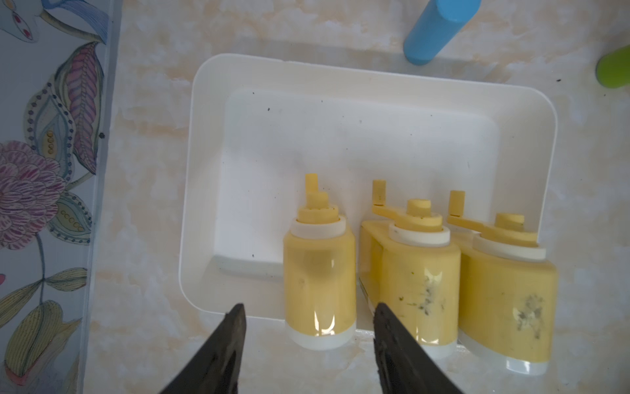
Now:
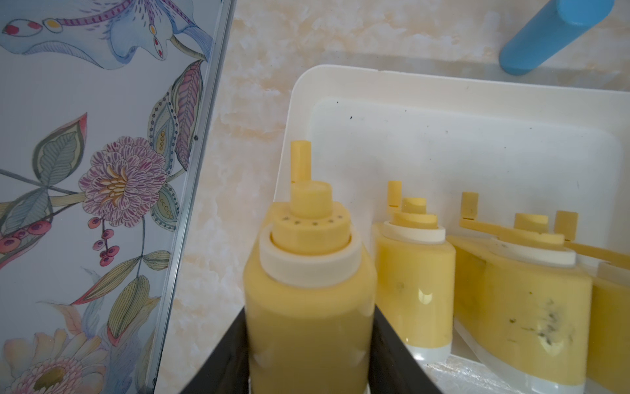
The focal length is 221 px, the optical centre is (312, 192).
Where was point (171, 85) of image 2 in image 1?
[53, 73]
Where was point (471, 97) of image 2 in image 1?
[376, 87]
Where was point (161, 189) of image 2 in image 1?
[60, 199]
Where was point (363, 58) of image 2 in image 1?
[276, 45]
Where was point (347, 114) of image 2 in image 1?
[264, 106]
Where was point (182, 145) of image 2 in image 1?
[83, 146]
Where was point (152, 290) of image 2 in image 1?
[66, 313]
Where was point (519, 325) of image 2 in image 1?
[405, 302]
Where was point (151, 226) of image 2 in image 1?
[51, 243]
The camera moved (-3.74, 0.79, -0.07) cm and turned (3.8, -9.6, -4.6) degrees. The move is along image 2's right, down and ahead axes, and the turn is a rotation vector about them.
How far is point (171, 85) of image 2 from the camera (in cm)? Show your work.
In image 1: (53, 73)
Lens distortion: small, but non-square pixels can throw off triangulation
Depth ≈ 25.9 cm
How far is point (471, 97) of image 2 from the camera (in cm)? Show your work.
In image 1: (376, 87)
Lens distortion: small, but non-square pixels can throw off triangulation
Depth ≈ 17.2 cm
